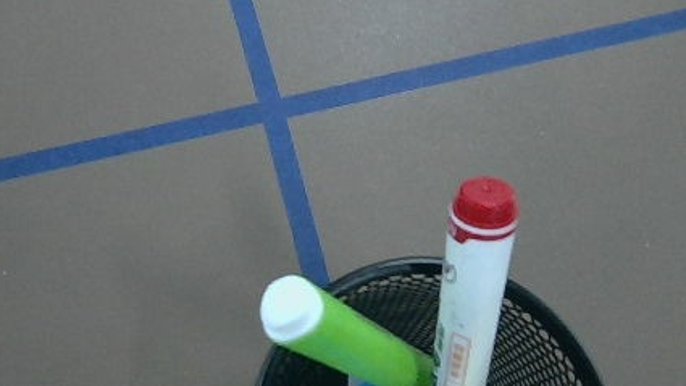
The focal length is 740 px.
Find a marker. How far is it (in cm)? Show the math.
Position in the image: (307, 320)
Edges: (335, 367), (361, 315)
Apparent span = sqrt((361 - 335)**2 + (367 - 315)**2) = 58 px
True span ~ 1.3 cm
Depth = focal length * true span / apparent span = 740 * 1.3 / 58 = 16.6 cm
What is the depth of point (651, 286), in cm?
29.5
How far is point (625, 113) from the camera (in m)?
0.323
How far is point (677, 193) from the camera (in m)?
0.310
